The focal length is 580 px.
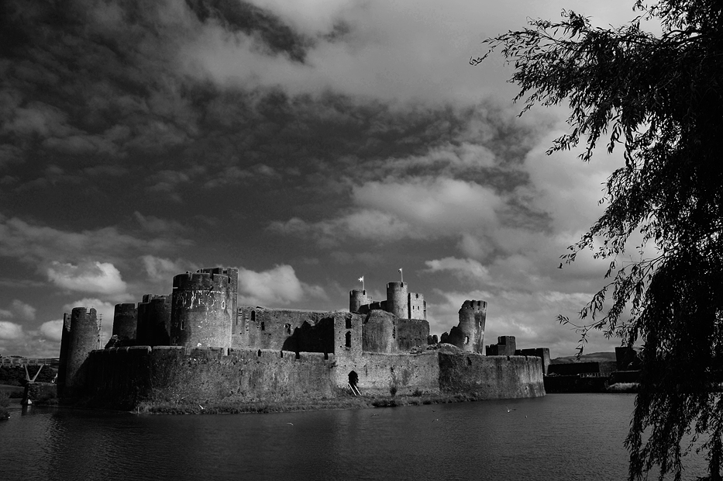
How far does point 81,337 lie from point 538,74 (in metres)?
41.7

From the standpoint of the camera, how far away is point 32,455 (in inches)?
772

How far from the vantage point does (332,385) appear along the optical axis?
43.5 metres

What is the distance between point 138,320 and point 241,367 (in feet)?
50.5

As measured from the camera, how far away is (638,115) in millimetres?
9145

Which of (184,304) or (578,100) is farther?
(184,304)

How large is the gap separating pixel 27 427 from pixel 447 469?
66.5 feet

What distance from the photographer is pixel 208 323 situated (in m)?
38.9

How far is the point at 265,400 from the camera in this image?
37898 millimetres

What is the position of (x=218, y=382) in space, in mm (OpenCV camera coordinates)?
(-8845, 8822, 36124)

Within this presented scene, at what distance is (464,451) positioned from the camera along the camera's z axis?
21.9 meters

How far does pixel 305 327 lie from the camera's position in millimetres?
50001

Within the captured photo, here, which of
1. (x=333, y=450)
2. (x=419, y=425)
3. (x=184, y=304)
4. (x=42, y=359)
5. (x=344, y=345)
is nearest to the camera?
(x=333, y=450)

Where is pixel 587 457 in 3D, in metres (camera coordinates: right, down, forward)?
(8.18, 7.86, 21.07)

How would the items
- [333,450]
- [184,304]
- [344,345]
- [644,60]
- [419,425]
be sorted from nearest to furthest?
1. [644,60]
2. [333,450]
3. [419,425]
4. [184,304]
5. [344,345]

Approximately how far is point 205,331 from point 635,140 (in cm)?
3308

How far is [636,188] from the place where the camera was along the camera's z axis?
10.4 metres

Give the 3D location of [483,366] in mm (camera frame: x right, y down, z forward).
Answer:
(11708, 12056, 55581)

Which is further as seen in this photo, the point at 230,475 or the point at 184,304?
the point at 184,304

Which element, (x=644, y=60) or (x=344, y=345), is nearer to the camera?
(x=644, y=60)

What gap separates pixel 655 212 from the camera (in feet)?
34.7

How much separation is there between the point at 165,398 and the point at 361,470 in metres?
20.4

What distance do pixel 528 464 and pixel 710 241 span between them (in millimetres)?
12169
